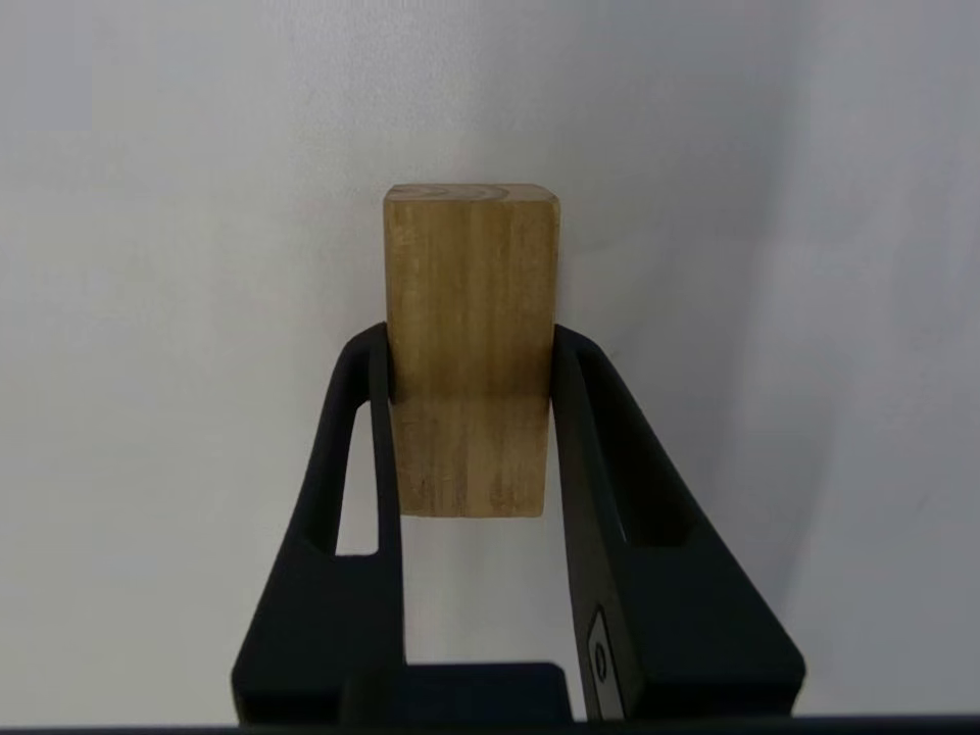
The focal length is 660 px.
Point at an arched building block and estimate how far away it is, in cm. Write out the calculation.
Position in the image: (469, 346)
Edge pixels: (391, 351), (551, 351)
Apparent size = 551 - 391 = 160 px
Real size ≈ 2.8 cm
Distance from the camera = focal length * real size / apparent size = 660 * 2.8 / 160 = 11.5 cm
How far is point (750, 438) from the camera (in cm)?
14.6
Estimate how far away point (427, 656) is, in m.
0.175
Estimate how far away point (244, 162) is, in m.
0.138
